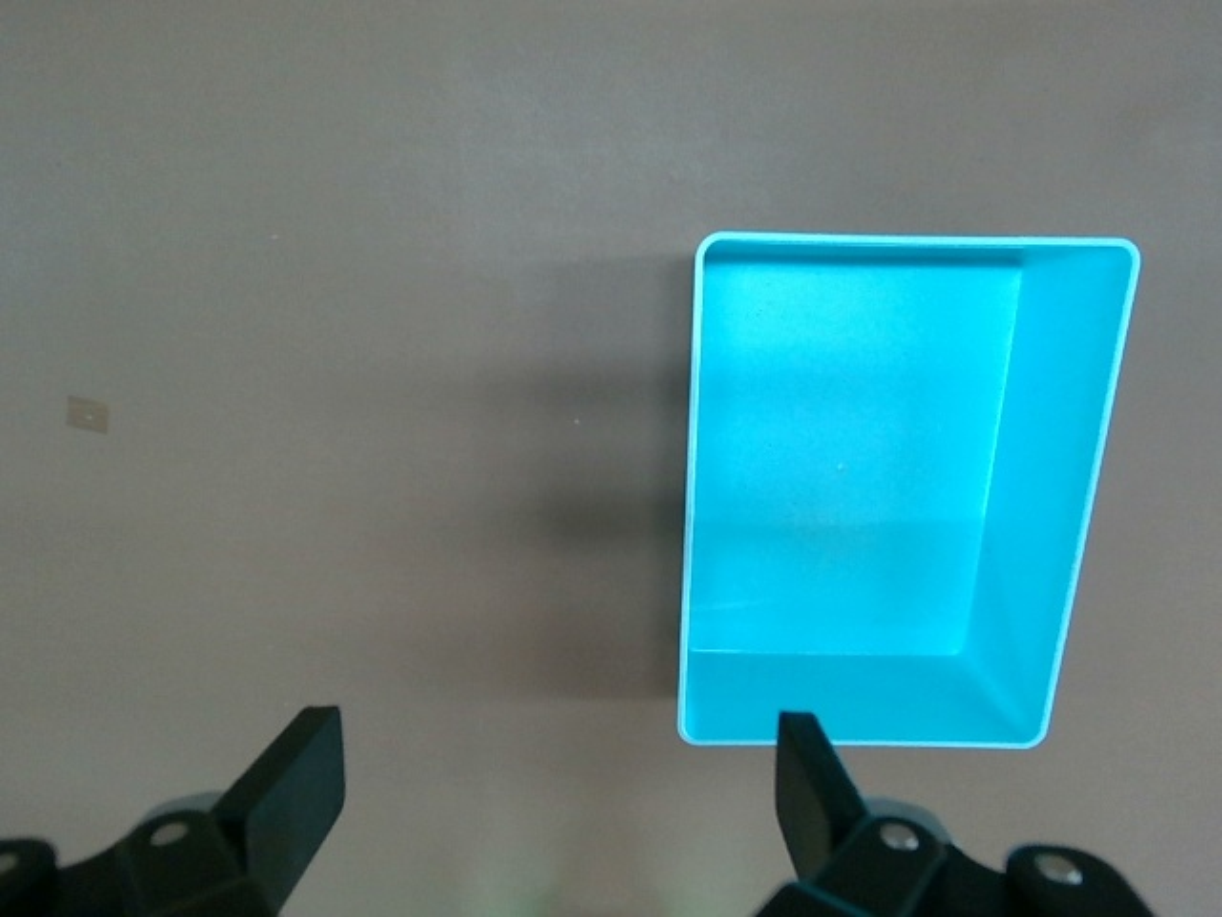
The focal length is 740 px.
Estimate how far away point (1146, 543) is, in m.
0.549
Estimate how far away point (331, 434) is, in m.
0.529
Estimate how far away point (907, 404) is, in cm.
52.0
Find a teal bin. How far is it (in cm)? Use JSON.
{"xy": [902, 392], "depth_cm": 51.8}
